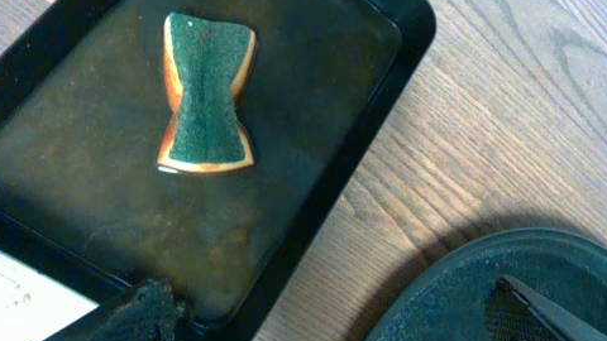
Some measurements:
Operator: By how much should the gripper move forward to bring its tips level with the green scouring sponge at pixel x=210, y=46? Report lengths in centimetres. Roughly is fine. Return JSON.
Robot: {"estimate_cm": 17}
Operator: how far to strafe and how far to raise or lower to aim at the green scouring sponge
Report lengths in centimetres. Roughly is fine. Return JSON. Use signs: + is right and down.
Robot: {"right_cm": -7, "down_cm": -2}
Operator: Where is the rectangular black tray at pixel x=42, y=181 left-right relative to the gripper fingers, and how far? Report lengths in centimetres. Roughly is fine. Return JSON. Count right as positive.
Robot: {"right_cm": -16}
